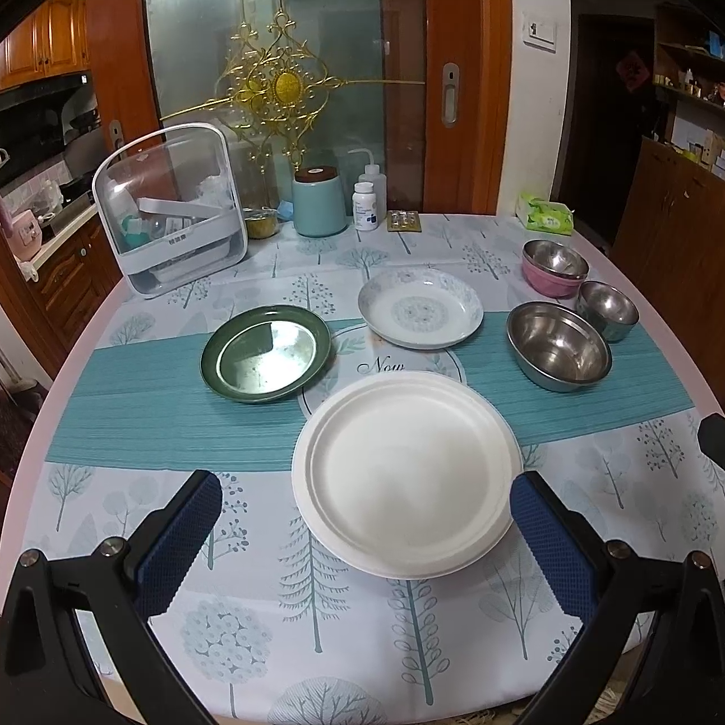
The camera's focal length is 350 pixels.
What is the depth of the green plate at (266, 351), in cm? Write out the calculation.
Physical size ≈ 17.5 cm
Opposite edges: (202, 375), (328, 331)
Apparent size = √((328 − 202)² + (375 − 331)²) = 133 px
Distance from the camera = focal length × physical size ÷ apparent size = 350 × 17.5 ÷ 133 = 46.1 cm
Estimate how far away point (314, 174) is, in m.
0.596
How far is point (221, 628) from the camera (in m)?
0.228
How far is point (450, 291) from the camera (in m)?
0.510
